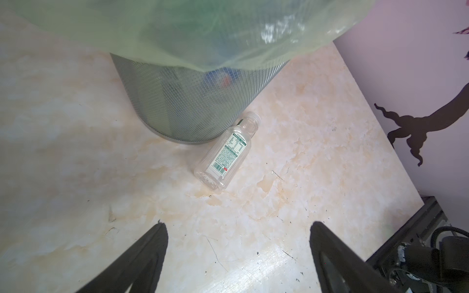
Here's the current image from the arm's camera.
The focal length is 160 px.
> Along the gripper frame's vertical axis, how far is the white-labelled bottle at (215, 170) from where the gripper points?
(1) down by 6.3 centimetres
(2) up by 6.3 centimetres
(1)
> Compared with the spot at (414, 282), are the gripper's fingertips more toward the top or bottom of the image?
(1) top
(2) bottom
(1)
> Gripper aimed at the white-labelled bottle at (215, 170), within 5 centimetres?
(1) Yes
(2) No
(2)
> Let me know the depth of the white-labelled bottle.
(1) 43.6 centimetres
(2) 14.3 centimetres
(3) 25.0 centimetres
(3)
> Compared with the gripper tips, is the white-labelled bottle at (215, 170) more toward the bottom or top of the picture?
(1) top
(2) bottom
(1)
